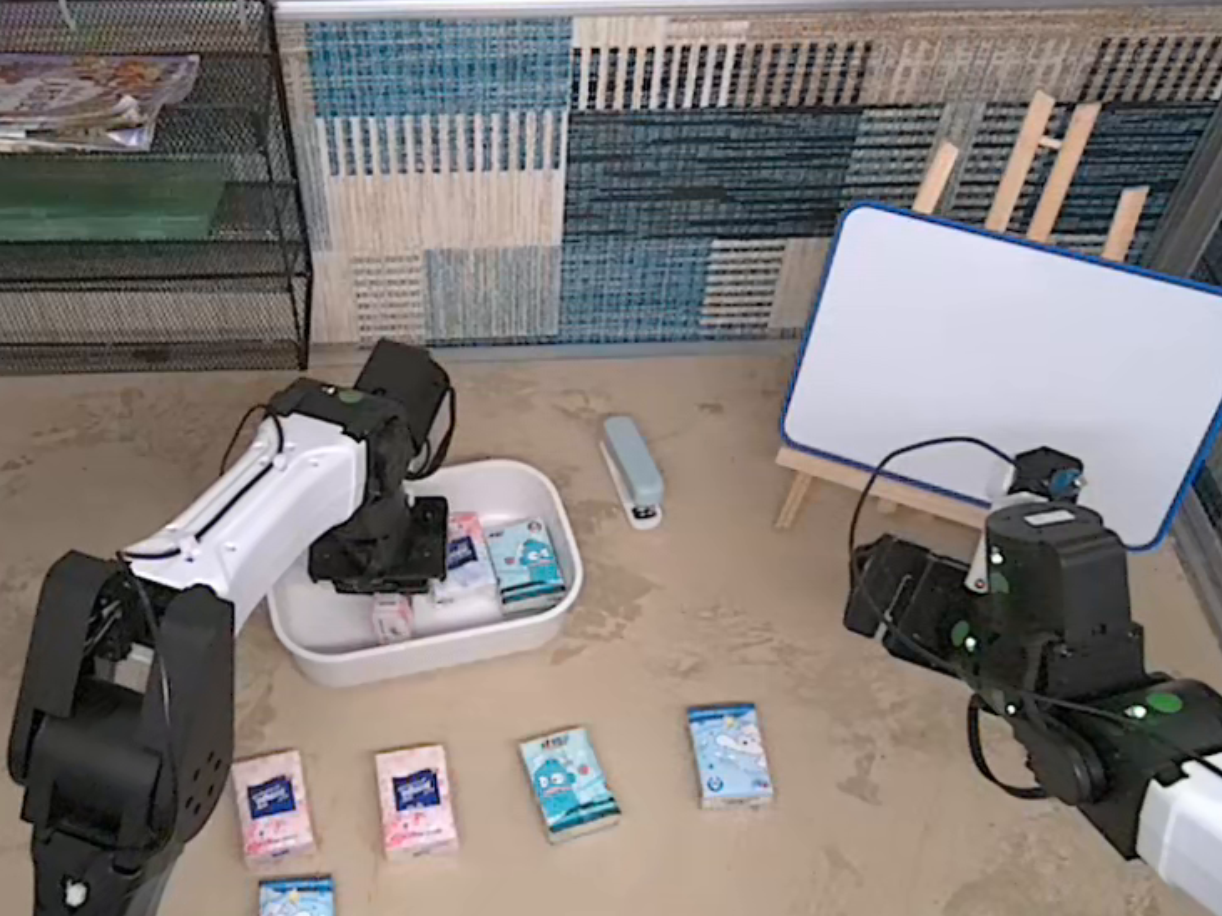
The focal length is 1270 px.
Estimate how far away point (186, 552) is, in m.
0.63
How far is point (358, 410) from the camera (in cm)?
76.6
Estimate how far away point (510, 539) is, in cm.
105.6
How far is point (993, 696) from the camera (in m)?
0.69
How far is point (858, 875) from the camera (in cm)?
90.3
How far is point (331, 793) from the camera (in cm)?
94.3
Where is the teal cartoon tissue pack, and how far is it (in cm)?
(570, 791), 91.6 cm
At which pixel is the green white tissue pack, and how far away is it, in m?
(522, 557), 1.043 m
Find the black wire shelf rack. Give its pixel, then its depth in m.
(236, 301), 1.214 m
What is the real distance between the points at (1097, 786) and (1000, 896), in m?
0.34
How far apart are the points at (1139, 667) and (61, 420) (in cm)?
91.7
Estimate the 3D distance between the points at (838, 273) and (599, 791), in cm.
43.4
